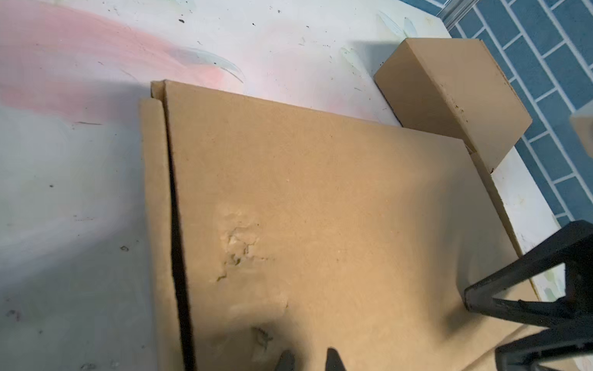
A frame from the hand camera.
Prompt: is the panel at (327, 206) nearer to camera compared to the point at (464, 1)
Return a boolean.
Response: True

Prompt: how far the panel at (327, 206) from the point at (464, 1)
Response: Roughly 70.8 centimeters in a straight line.

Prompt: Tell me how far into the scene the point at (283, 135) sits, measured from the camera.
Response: Depth: 14.5 centimeters.

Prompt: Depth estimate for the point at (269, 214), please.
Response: 11.9 centimeters or so.

